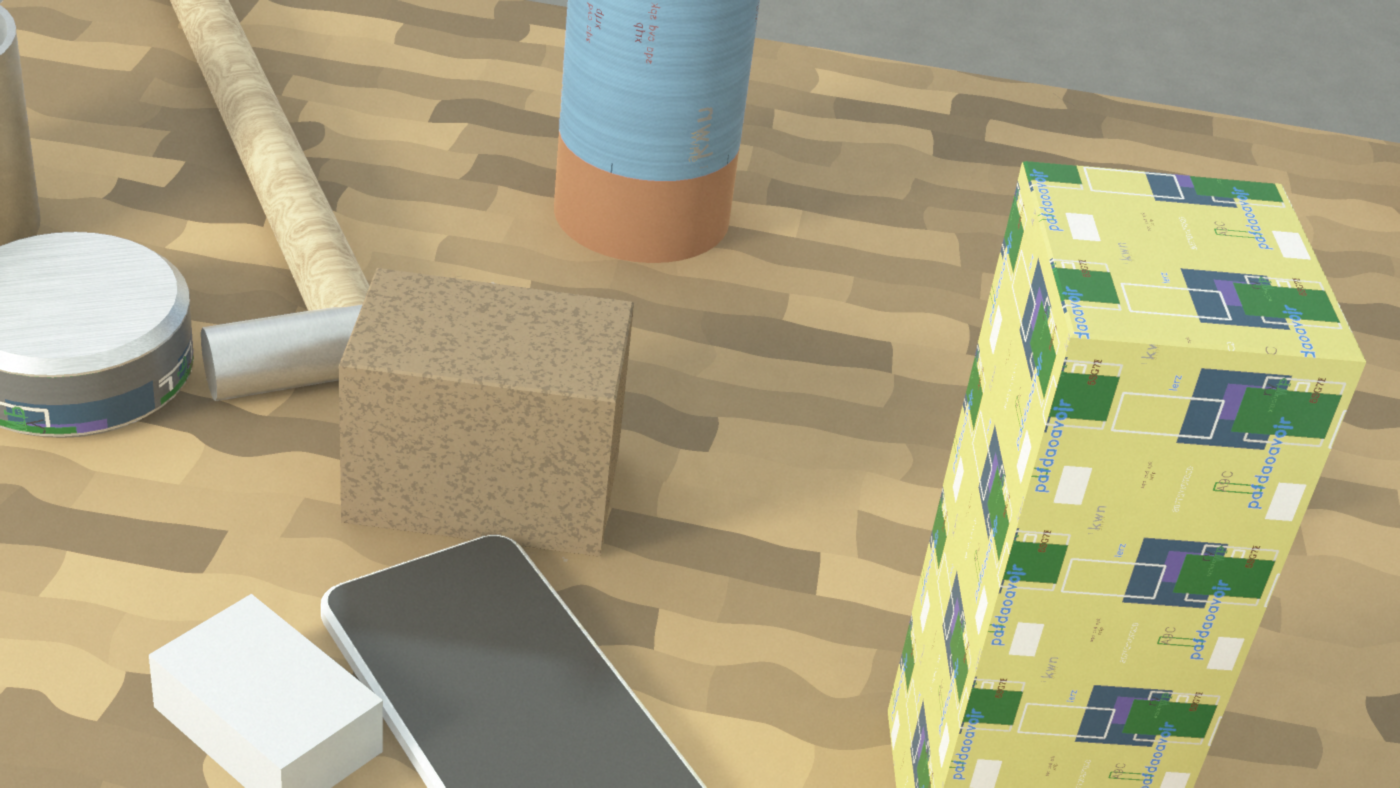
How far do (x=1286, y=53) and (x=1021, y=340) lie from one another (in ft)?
9.482

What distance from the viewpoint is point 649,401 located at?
2.321 feet

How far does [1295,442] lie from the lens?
43.1 cm

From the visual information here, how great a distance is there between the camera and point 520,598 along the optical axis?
1.989ft

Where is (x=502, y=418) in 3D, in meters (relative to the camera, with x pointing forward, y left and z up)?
(0.603, 0.063, -0.008)

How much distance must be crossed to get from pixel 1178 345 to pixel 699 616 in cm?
24.7

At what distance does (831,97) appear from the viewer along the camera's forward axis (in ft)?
2.984

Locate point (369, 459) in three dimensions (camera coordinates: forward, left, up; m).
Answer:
(0.618, 0.109, -0.022)

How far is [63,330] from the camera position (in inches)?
25.48

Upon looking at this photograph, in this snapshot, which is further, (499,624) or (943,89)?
(943,89)

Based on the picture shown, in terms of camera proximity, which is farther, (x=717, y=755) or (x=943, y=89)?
(x=943, y=89)

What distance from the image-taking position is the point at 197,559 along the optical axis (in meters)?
0.616

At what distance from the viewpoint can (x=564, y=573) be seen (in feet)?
2.065

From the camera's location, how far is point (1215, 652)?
1.552ft

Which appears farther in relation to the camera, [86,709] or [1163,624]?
[86,709]

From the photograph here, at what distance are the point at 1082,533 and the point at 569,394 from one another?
20.1cm
